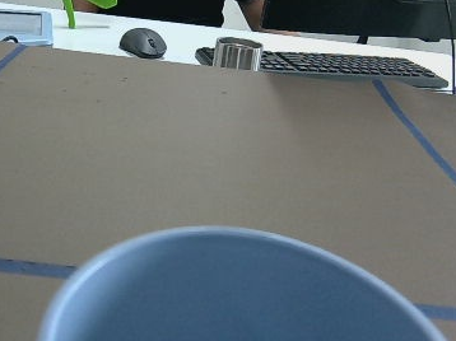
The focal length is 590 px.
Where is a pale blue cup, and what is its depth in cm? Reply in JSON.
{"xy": [187, 323], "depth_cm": 14.3}
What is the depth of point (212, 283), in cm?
14.1
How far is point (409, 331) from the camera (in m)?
0.119
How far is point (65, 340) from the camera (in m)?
0.117
